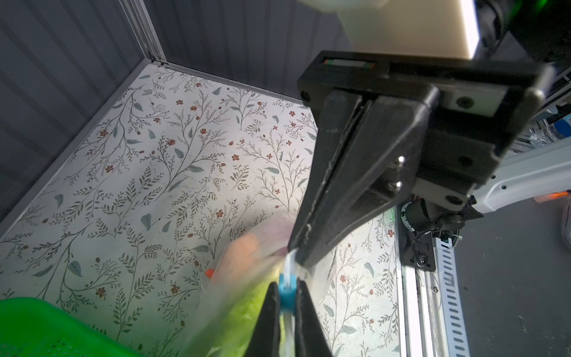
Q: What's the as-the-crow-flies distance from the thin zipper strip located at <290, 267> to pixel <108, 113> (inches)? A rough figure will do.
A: About 23 in, straight-line.
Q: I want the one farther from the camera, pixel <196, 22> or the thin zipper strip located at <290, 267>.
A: Pixel <196, 22> sits farther back.
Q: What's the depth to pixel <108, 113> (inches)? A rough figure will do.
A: I'd estimate 19 in.
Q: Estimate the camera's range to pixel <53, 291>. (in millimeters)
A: About 318 mm from the camera.
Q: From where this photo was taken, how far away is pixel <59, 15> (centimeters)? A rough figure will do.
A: It's roughly 38 cm from the lens.
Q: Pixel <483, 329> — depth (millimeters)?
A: That's 377 mm.
